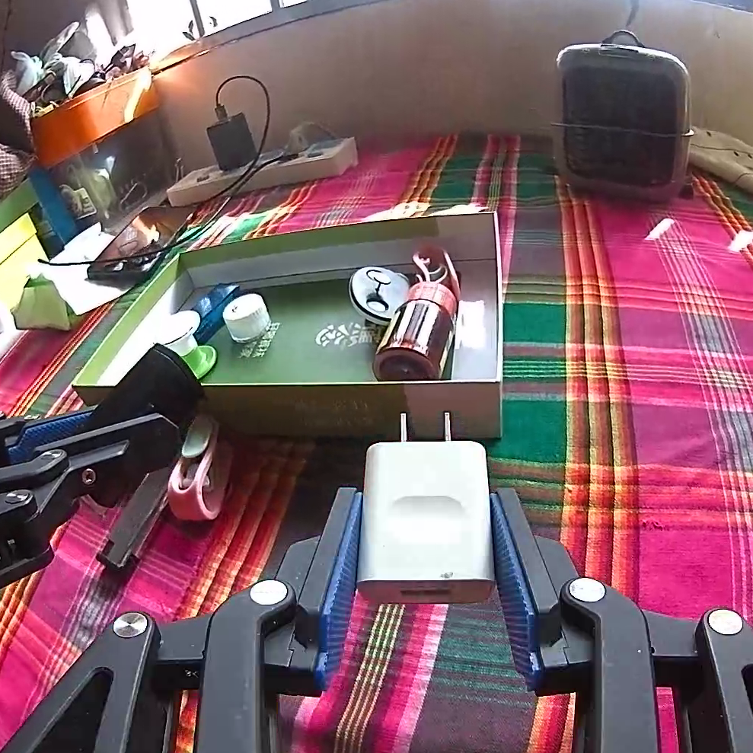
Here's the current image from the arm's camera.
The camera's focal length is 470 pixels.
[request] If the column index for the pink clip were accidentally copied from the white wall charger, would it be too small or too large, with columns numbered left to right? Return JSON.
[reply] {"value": "too large"}
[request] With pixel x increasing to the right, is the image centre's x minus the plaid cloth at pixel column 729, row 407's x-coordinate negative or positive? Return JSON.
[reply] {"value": "negative"}
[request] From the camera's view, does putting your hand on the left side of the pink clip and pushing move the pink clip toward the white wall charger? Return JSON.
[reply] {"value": "yes"}
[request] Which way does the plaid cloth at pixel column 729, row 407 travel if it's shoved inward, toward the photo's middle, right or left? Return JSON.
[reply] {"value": "left"}
